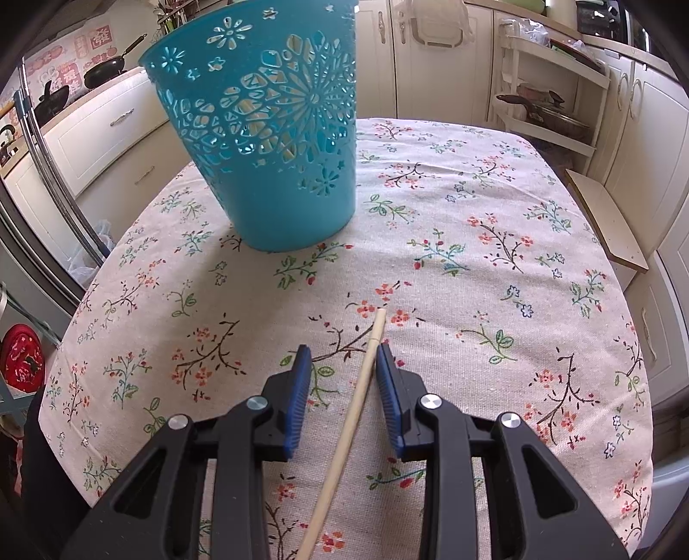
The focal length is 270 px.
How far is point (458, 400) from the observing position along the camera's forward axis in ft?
0.36

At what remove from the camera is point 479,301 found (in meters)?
0.14

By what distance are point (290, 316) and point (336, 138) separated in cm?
10.7

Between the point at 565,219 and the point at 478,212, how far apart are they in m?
0.09

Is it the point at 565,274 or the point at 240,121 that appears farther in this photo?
the point at 565,274

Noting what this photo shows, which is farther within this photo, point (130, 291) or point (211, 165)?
point (130, 291)

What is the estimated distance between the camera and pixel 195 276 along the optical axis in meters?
0.18

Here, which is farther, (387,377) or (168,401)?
(168,401)

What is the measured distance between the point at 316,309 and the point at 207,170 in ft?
0.35

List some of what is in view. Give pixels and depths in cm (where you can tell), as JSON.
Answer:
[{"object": "low wooden step", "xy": [603, 216]}, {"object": "floral tablecloth", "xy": [495, 194], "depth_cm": 19.6}]

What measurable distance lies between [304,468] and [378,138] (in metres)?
0.32

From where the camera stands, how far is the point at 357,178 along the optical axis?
0.23 m

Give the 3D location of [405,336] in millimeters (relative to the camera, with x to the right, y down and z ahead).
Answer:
(32, 24, 135)

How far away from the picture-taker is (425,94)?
772 mm

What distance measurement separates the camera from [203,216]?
22.8cm

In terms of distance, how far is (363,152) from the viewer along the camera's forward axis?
0.851ft

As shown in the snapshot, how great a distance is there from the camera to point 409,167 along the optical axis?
0.23m

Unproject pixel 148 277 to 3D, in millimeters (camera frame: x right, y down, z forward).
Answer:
(-171, -11, 185)
